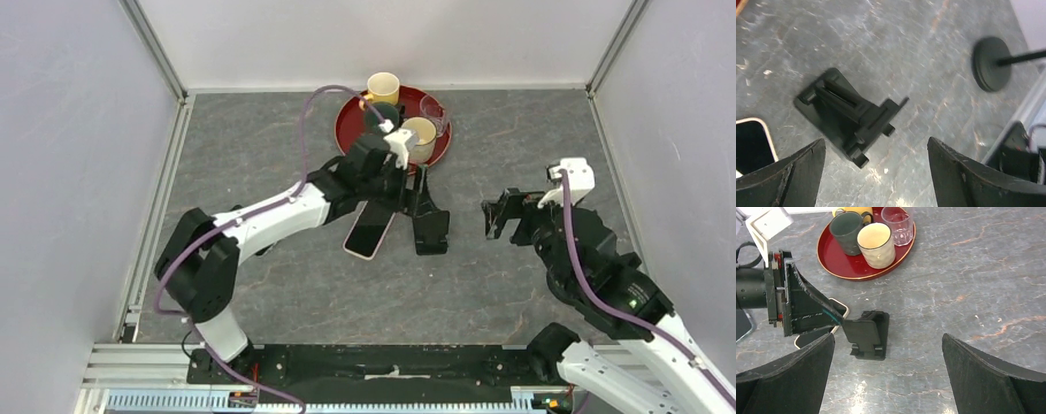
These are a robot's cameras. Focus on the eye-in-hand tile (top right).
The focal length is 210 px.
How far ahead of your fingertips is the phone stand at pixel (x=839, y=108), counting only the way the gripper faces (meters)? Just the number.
0.064
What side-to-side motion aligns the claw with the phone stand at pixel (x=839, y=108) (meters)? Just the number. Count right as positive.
-0.040
